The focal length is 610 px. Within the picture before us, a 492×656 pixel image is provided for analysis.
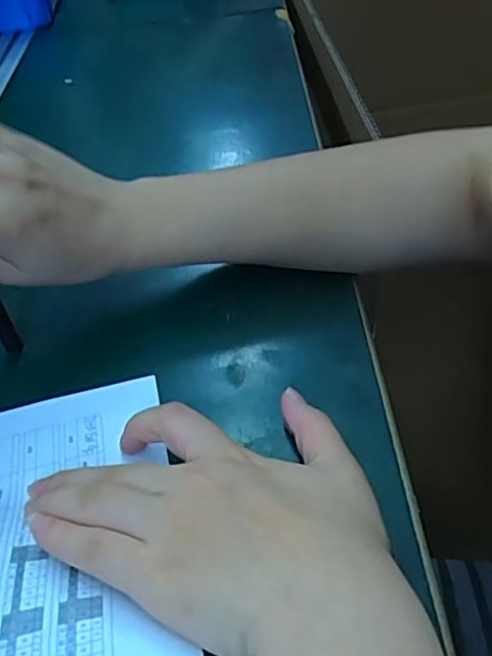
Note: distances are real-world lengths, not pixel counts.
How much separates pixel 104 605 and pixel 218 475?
62 mm

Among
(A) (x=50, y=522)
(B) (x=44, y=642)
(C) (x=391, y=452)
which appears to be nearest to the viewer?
(B) (x=44, y=642)

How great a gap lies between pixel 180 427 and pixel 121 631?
0.268ft

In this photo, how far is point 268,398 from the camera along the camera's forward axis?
1.057 feet

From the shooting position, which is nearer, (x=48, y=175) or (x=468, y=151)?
(x=48, y=175)

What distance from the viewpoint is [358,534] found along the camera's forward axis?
8.97 inches

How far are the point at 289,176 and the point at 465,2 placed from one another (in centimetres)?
71.1

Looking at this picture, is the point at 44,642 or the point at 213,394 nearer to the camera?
the point at 44,642

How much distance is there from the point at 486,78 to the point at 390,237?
2.717 feet

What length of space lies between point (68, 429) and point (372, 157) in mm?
230

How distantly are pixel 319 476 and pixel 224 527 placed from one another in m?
0.05

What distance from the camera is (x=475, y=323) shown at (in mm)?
545

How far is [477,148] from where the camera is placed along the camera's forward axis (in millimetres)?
335

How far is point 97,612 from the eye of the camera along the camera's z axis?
23.9cm

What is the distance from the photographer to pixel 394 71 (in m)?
0.99

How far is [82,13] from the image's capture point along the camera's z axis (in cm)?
73.0

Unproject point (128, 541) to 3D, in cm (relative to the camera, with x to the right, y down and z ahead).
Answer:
(-4.5, 8.1, 24.3)

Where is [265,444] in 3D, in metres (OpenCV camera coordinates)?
(0.010, 0.056, 0.306)

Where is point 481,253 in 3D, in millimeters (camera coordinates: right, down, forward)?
(138, -44, 355)

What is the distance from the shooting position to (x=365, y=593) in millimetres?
204

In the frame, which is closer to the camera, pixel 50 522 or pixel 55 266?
pixel 50 522

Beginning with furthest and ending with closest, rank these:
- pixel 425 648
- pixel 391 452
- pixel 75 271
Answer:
pixel 75 271 → pixel 391 452 → pixel 425 648

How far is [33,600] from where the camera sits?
244mm
